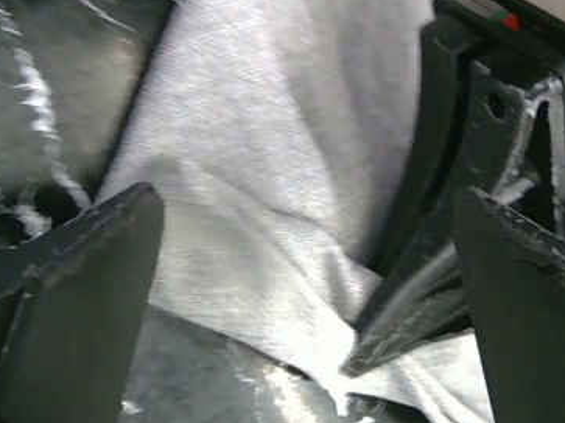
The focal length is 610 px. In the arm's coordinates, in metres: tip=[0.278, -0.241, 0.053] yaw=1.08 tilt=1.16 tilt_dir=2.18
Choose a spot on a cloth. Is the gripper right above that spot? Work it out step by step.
Cloth: pixel (270, 132)
Going straight down, the gripper lands at: (209, 197)
Offset right in the picture ~ 0.020 m
Offset up in the picture ~ 0.021 m
Picture right, in the arm's axes = (cos(yaw), sin(yaw)) = (cos(1.08), sin(1.08)) = (0.471, 0.882)
Picture up, in the arm's axes = (-sin(yaw), cos(yaw)) = (-0.882, 0.471)
Move = offset right * picture right + offset up * picture up = 0.020 * (0.471, 0.882) + 0.021 * (-0.882, 0.471) = (-0.009, 0.028) m
Goal = tip + move = (0.278, -0.241) + (-0.009, 0.028) = (0.269, -0.213) m
Distance to move = sqrt((-0.009)**2 + 0.028**2) = 0.029 m
Lined up (within 0.02 m)? 0.029 >= 0.02, so no
